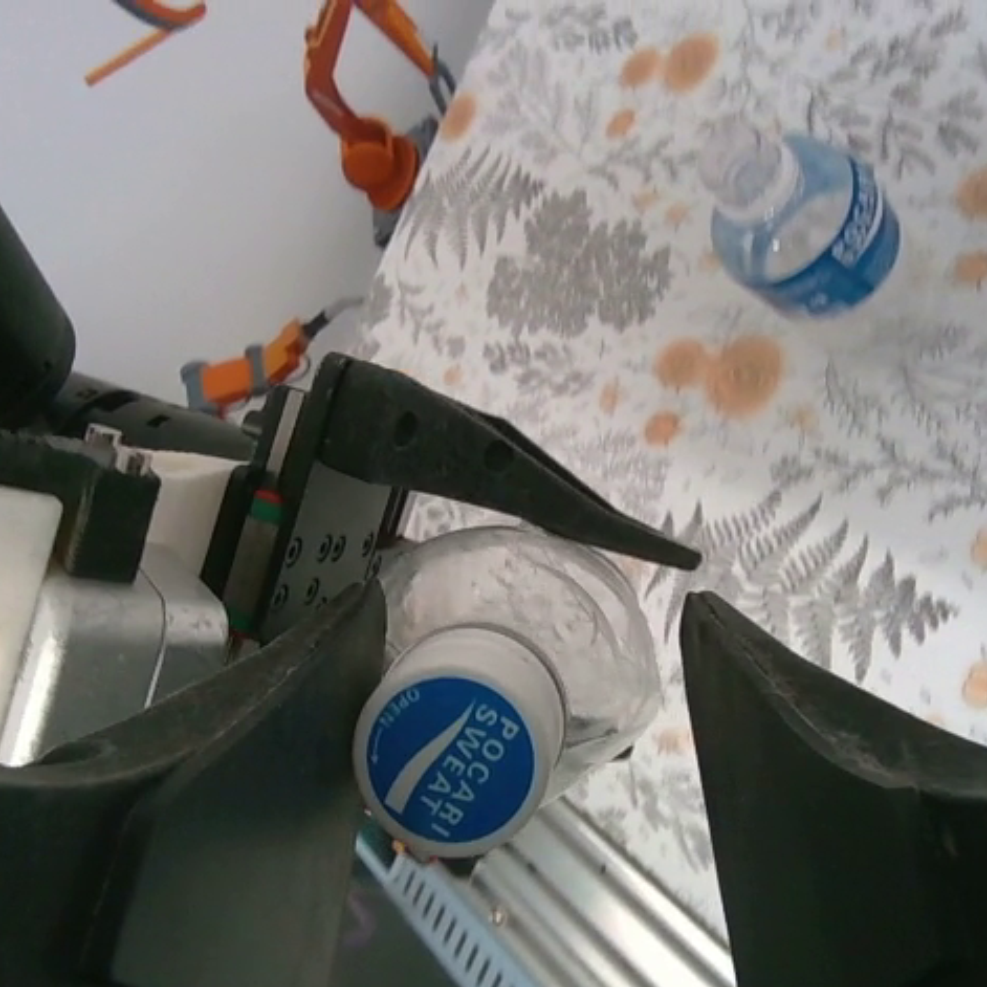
If someone accidentally deleted half the image and the blue-labelled bottle at (812, 221) survived, which half went, right or left? Return JSON.
=> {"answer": "left"}
With left and right reversed by mistake, which of the blue-labelled bottle at (812, 221) or the held bottle at (464, 742) would be picked as 'the one on the left'? Return JSON.
=> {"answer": "the blue-labelled bottle"}
